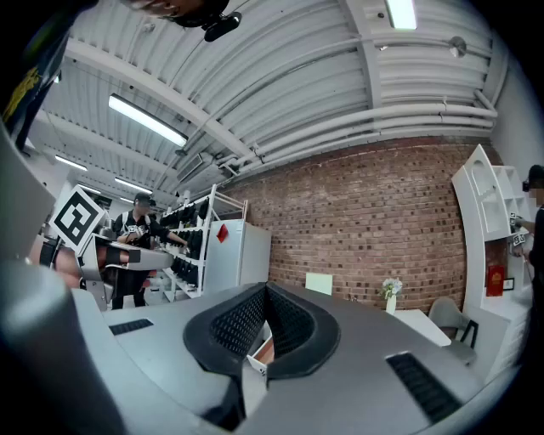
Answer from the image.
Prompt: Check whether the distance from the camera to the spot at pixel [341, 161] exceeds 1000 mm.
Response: Yep

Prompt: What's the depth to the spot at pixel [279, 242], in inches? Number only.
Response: 61.4

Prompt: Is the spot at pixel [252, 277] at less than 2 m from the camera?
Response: Yep

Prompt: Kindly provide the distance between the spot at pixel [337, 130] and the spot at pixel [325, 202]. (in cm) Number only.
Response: 83.7

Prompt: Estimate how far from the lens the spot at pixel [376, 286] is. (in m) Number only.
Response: 0.898

